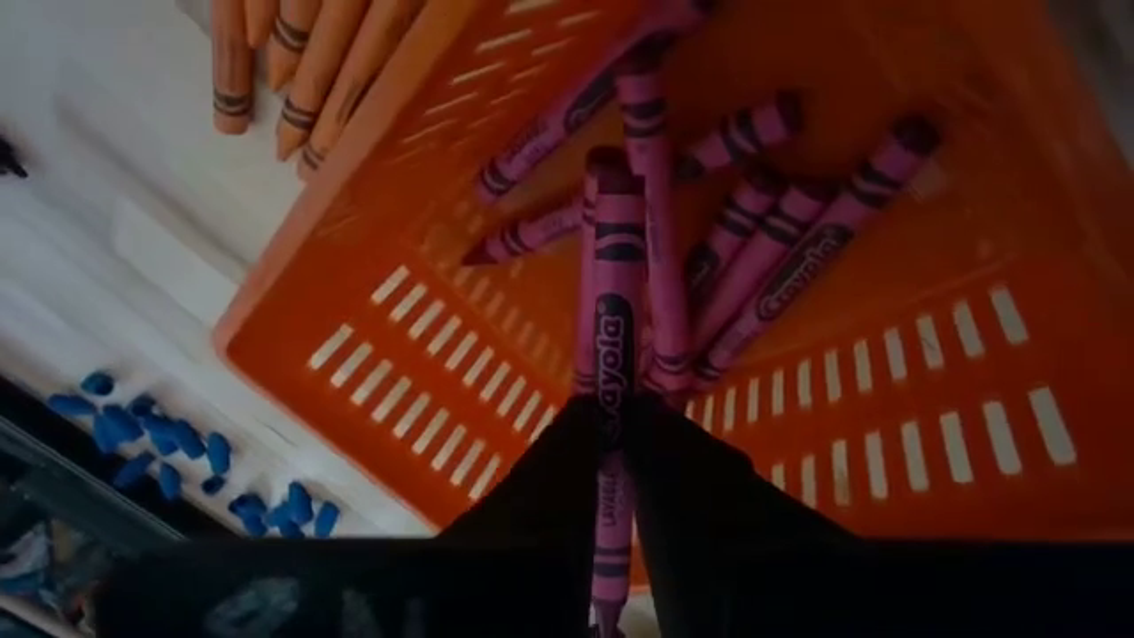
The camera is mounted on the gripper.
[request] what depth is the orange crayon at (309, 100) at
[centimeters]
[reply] Maybe 14.3 cm.
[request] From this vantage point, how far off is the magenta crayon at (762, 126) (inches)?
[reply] I'd estimate 4.3 in.
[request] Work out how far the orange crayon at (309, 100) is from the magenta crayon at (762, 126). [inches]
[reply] Around 4.3 in.
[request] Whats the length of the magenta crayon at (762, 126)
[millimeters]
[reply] Best guess, 26 mm.
